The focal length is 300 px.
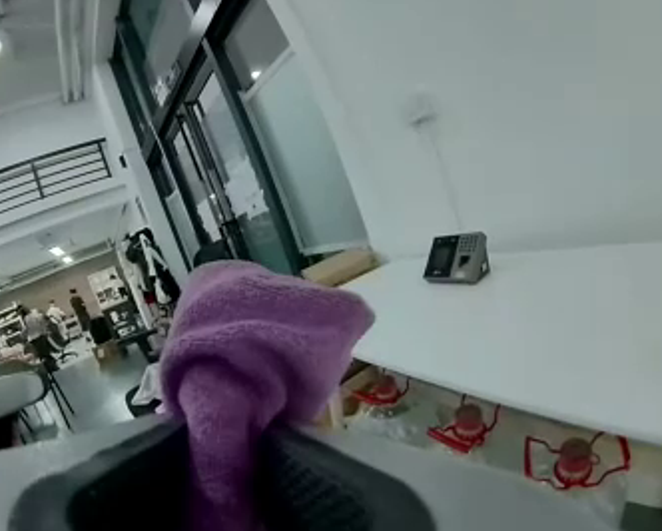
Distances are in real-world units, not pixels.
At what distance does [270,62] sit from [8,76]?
4638 mm

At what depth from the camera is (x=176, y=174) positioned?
3.065 m

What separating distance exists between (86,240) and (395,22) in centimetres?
536.9

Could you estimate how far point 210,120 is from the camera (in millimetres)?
2377

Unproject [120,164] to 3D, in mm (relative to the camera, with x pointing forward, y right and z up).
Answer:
(3634, -3037, 1593)

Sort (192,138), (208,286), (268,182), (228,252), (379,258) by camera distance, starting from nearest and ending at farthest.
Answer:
(208,286)
(379,258)
(228,252)
(268,182)
(192,138)

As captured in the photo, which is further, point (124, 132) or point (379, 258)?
point (124, 132)

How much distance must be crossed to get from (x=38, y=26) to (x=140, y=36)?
5.468 ft

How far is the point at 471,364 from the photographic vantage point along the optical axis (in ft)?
1.559

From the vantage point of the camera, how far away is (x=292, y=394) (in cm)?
10.2

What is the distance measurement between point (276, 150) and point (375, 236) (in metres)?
1.117

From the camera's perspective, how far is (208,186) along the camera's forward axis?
2617mm

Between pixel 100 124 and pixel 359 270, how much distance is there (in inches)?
206.87

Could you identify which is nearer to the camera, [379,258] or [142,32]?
[379,258]

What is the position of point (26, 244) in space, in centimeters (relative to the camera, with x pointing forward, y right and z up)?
(315.6, -472.1, 38.4)

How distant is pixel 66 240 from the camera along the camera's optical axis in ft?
12.238

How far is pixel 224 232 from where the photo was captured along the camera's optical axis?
2.716 meters

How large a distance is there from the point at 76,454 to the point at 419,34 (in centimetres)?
119.8

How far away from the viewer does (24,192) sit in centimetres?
293.3

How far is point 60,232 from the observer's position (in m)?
3.539

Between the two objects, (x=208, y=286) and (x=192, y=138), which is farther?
(x=192, y=138)

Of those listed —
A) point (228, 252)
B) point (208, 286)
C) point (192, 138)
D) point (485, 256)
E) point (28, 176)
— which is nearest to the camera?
point (208, 286)

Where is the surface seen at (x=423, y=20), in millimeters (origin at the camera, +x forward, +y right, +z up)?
(849, 347, 750)
